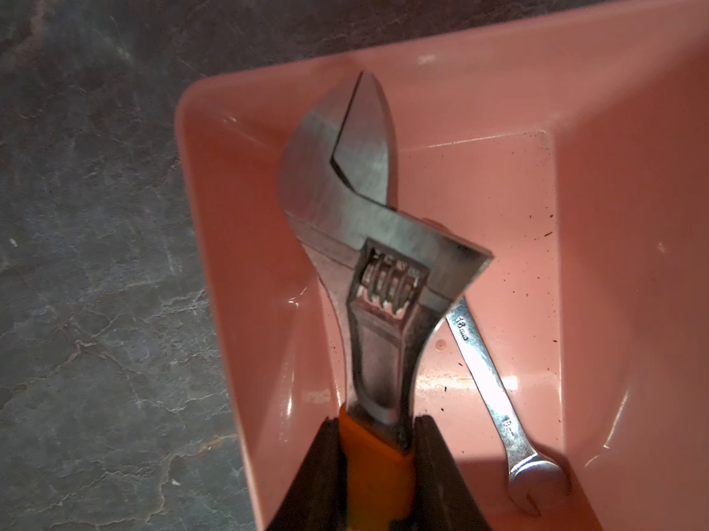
- the storage box at pixel x=644, y=231 camera distance: 103 mm
- pixel x=421, y=348 depth value: 72 mm
- farther one between pixel x=467, y=373 and pixel x=76, y=439: pixel x=76, y=439
- 3D dist the storage box at pixel x=644, y=231 to pixel x=485, y=131: 81 mm
- viewer distance to pixel x=213, y=460: 214 mm
- 3D dist pixel x=213, y=460 to pixel x=94, y=316: 120 mm
- pixel x=94, y=316 depth: 210 mm
- depth at pixel x=562, y=232: 152 mm
